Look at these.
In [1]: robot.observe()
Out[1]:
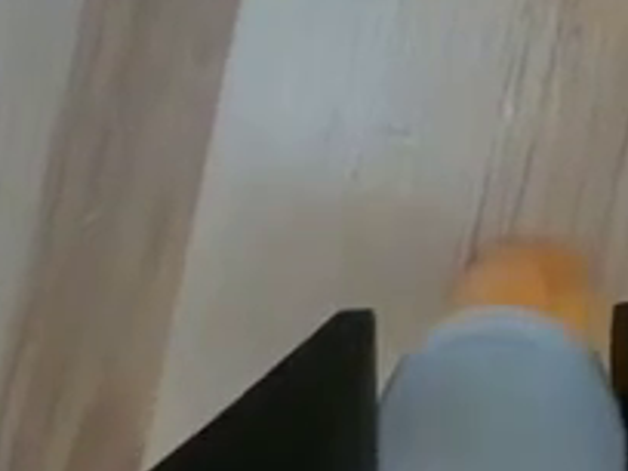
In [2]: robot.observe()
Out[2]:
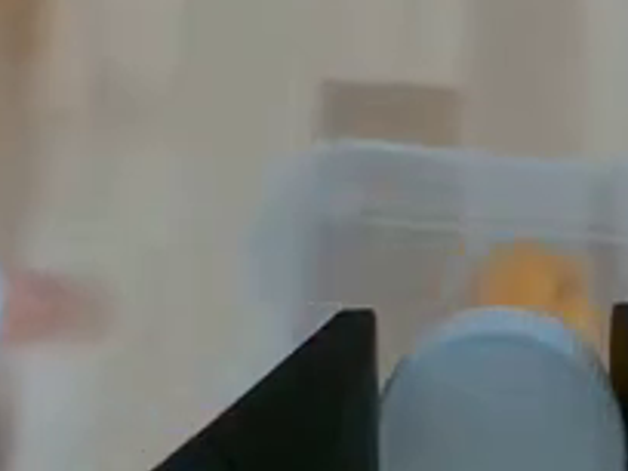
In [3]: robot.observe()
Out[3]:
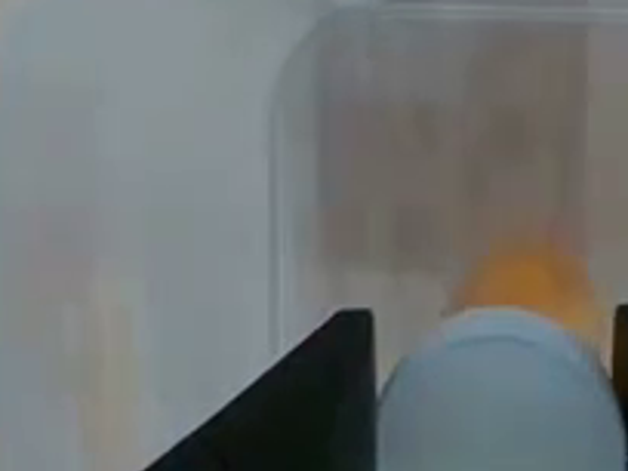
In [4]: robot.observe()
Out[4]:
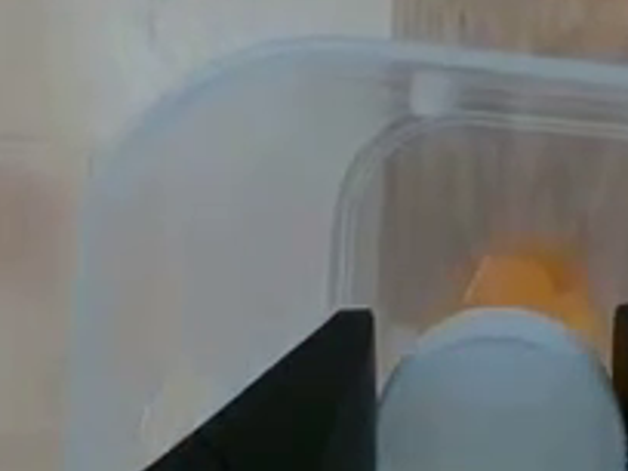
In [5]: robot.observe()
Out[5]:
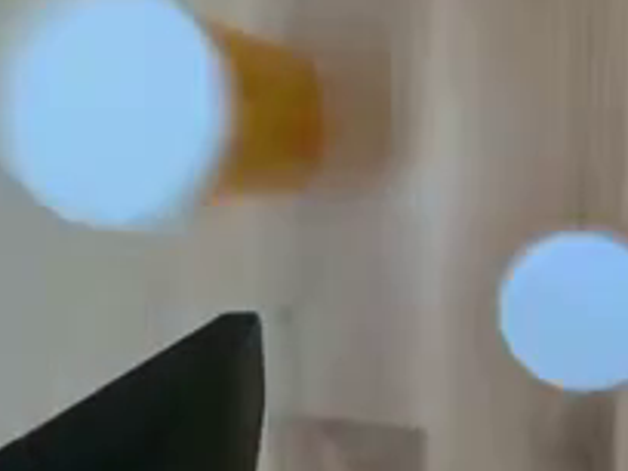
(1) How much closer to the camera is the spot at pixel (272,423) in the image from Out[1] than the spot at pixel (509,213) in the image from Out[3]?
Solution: 93 millimeters
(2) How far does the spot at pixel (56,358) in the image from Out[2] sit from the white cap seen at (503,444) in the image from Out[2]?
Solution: approx. 242 millimeters
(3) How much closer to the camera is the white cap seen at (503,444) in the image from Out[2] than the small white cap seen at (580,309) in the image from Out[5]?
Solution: 65 millimeters
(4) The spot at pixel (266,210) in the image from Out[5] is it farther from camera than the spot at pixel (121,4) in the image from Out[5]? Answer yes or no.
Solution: yes
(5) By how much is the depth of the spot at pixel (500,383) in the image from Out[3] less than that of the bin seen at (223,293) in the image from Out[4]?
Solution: 85 millimeters
